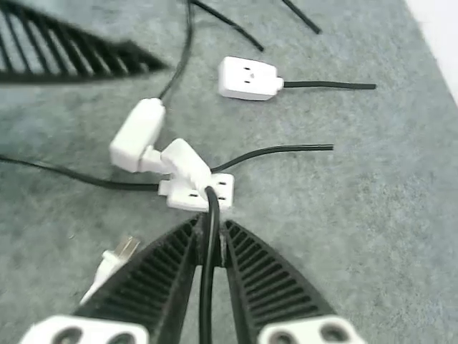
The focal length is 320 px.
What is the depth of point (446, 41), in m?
0.39
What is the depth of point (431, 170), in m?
0.37
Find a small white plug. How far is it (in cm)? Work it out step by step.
Position in the image: (139, 132)
Opposite edges: (119, 167), (157, 99)
Size in the image = √((157 - 119)² + (167 - 99)²) = 78 px
Real size ≈ 5.7 cm
Distance = focal length × real size / size in the image = 320 × 5.7 / 78 = 23.4 cm
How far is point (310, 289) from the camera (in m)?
0.09
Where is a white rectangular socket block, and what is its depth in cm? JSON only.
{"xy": [184, 197], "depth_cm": 24.3}
